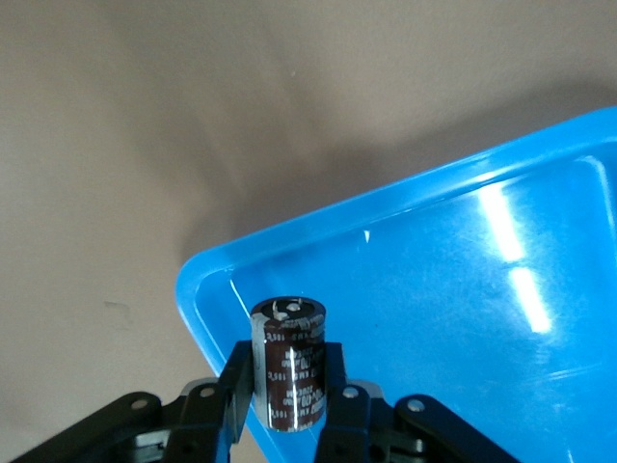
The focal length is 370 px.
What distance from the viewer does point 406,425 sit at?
105 mm

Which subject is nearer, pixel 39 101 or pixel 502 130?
pixel 502 130

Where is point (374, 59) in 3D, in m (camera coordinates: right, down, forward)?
(0.031, -0.086, 0.182)

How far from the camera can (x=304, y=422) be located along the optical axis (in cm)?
14.1

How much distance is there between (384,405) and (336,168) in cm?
12.6

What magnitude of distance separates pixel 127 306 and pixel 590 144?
290mm

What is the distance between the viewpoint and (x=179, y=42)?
0.644 feet

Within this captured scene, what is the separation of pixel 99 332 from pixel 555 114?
1.082 ft

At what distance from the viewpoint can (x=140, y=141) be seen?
22.2 centimetres

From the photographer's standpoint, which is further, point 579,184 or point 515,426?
point 515,426

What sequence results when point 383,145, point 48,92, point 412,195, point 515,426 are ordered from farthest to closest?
point 515,426 → point 48,92 → point 383,145 → point 412,195

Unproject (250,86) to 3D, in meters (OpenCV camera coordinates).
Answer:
(-0.033, -0.079, 0.198)

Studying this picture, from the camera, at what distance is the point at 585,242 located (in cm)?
19.0

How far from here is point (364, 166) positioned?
7.94 inches

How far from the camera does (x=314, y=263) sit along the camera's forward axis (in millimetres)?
224

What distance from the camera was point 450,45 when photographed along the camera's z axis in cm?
17.4

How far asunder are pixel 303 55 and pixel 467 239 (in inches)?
5.06

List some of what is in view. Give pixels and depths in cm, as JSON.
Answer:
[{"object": "electrolytic capacitor", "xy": [287, 364], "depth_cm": 13.7}]
